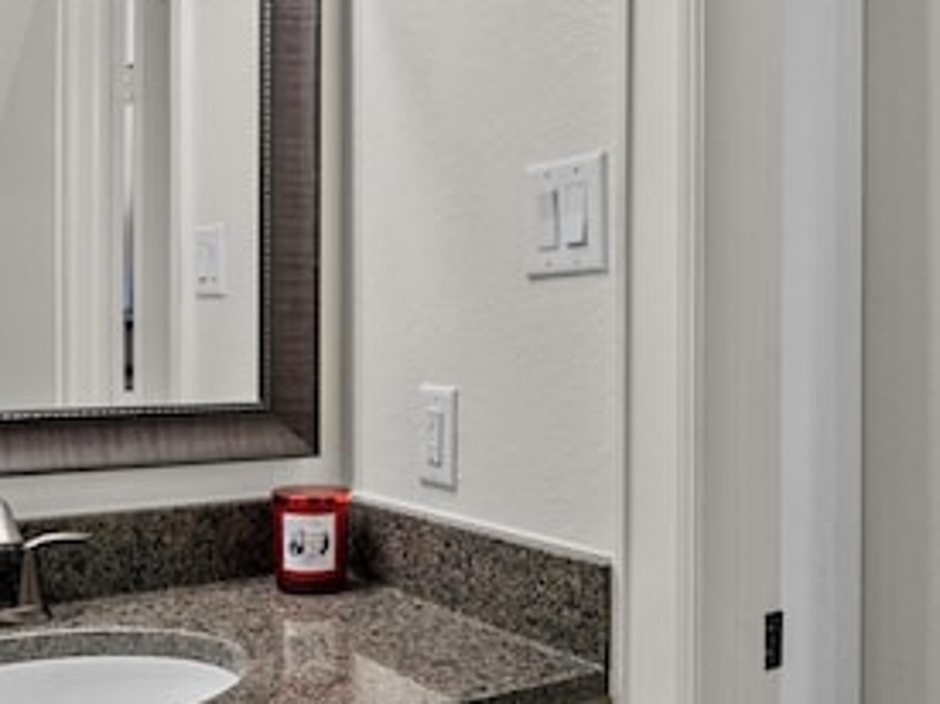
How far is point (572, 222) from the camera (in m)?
1.21
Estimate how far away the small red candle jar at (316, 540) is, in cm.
143.0
